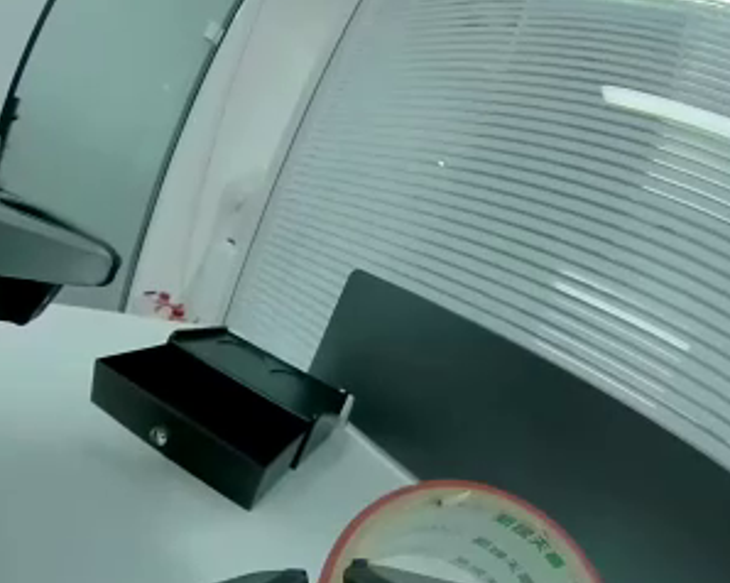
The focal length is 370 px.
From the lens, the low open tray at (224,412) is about 426 millimeters away.
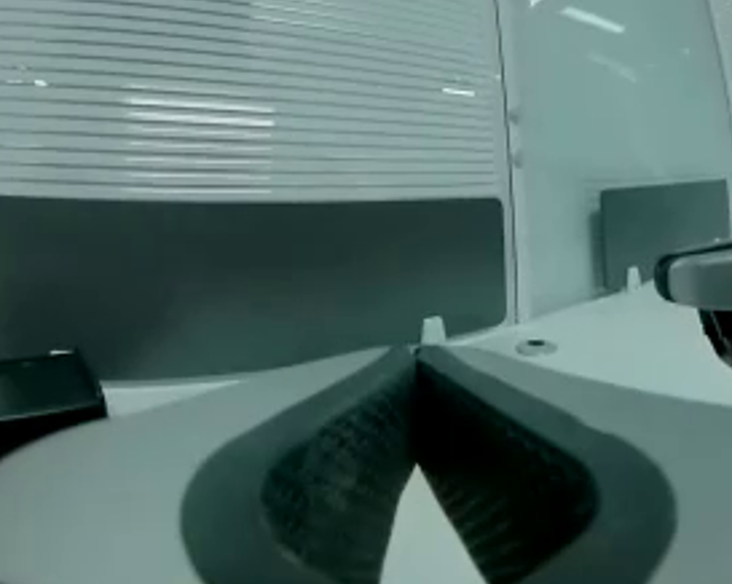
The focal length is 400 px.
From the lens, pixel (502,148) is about 719 millimeters away.
